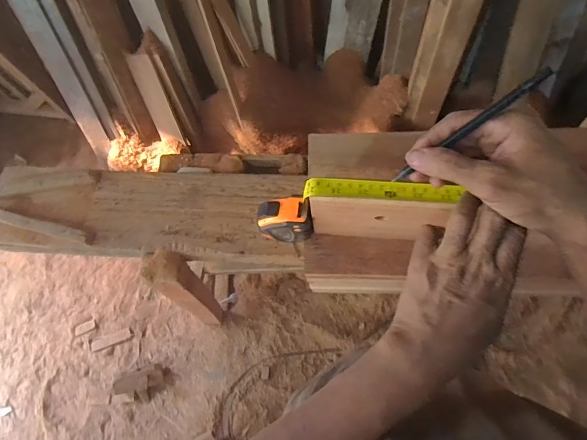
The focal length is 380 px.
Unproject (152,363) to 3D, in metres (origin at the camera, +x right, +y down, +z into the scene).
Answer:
(-0.482, 0.491, 1.295)

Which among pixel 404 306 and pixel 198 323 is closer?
pixel 404 306

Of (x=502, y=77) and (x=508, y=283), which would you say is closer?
(x=508, y=283)

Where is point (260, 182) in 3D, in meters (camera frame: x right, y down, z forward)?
(-0.062, -0.070, 0.702)

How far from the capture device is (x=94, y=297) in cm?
138.9

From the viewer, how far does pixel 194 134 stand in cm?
125.1

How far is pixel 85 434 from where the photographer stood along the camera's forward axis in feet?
4.04

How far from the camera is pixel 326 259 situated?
1.560ft

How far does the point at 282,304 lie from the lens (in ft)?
4.35

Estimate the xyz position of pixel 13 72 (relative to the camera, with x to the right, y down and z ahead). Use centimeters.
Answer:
(-95.8, -50.5, 129.3)

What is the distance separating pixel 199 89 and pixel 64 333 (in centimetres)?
99.0

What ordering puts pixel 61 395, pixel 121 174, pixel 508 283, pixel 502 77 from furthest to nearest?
pixel 61 395
pixel 502 77
pixel 121 174
pixel 508 283

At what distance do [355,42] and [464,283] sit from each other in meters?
1.13

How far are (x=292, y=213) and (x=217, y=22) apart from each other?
81.5cm

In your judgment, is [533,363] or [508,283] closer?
[508,283]

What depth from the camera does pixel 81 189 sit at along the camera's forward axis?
733mm

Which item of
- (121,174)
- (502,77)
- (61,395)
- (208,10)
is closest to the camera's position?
(121,174)

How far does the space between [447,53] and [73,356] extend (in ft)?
5.10

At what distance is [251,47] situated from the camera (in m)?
1.14

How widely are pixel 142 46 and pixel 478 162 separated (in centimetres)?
100.8

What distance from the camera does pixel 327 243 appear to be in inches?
19.17

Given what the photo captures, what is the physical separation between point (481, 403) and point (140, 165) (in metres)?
1.21

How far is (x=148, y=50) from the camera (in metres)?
1.02
